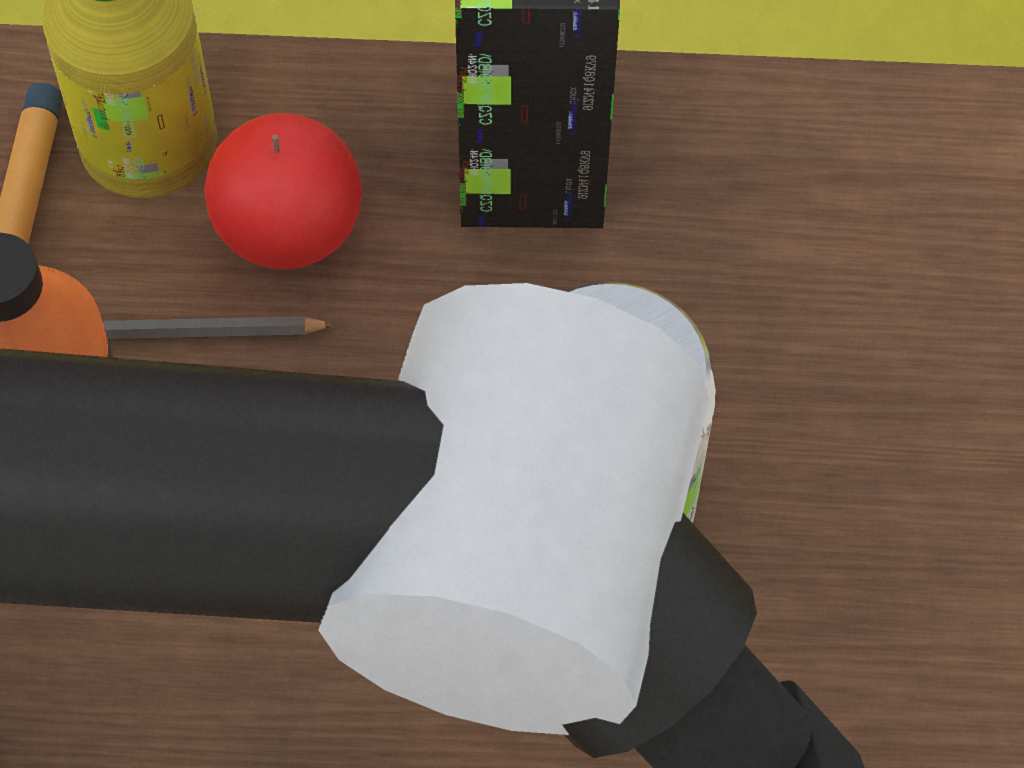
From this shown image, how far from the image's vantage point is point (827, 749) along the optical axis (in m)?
0.708

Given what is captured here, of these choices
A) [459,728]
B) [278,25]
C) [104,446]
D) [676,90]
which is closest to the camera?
[104,446]

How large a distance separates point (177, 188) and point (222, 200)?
2.63 inches

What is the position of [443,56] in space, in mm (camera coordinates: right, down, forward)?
(-32, -153, 1043)

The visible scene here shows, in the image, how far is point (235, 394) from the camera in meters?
0.644

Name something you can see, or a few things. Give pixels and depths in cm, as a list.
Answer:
- box (535, 110): 91.8 cm

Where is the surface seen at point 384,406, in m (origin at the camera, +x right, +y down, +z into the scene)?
(-0.037, 0.007, 0.651)

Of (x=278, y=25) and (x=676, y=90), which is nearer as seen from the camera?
(x=676, y=90)

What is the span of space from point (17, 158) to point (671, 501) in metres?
0.446

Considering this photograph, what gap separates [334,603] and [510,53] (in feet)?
1.034

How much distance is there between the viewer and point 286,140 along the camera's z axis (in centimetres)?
94.4

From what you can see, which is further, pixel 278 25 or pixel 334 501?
pixel 278 25

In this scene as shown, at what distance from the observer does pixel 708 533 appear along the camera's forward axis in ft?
3.040

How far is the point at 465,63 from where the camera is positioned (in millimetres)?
890

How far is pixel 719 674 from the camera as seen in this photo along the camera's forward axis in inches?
26.20

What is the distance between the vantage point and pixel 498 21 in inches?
34.09

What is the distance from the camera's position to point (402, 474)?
25.12 inches

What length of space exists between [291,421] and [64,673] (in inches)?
11.85
